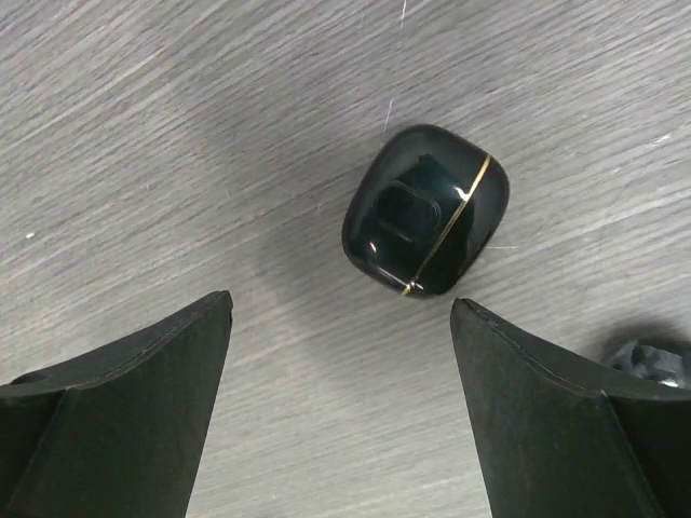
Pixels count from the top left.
Query: Depth of pixel (229,354) from the viewer?
Result: Pixel (229,354) lies at roughly 177 millimeters from the camera.
Query: Is pixel (247,381) in front of pixel (472,379), as seen from the camera? Write 1 for yes and 0 for no.
Result: 0
Query: From where this photo was taken, how far away is pixel (502,491)?
Result: Pixel (502,491) is at a depth of 103 millimeters.
